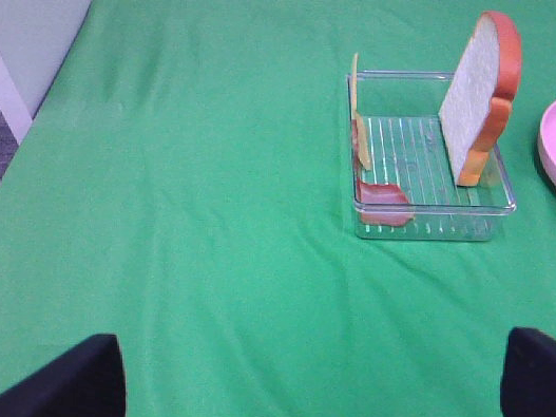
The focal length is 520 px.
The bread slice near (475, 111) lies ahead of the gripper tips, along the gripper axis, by 369 mm.
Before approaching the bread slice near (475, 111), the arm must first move 150 mm right and 6 mm up.
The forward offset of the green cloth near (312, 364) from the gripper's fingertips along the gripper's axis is 223 mm.
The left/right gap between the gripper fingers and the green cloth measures 4 mm right.
